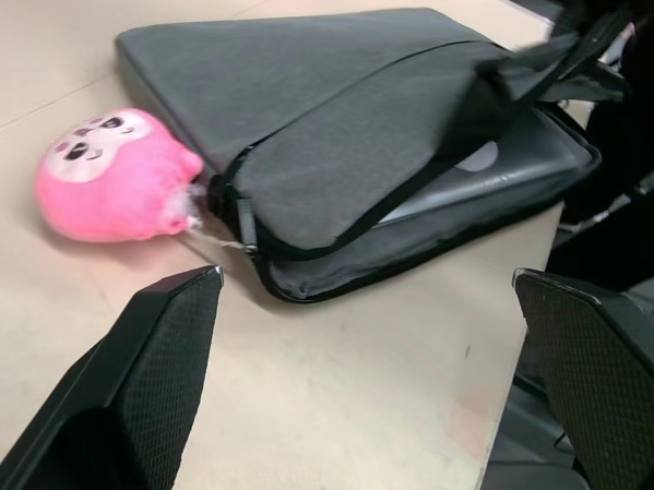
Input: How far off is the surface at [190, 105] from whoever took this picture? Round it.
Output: 30 centimeters
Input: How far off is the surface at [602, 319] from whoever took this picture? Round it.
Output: 7 centimeters
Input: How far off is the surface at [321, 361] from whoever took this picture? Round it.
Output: 24 centimeters
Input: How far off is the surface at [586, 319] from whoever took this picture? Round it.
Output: 8 centimeters
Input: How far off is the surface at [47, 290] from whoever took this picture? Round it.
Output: 24 centimeters
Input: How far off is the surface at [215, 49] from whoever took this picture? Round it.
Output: 35 centimeters
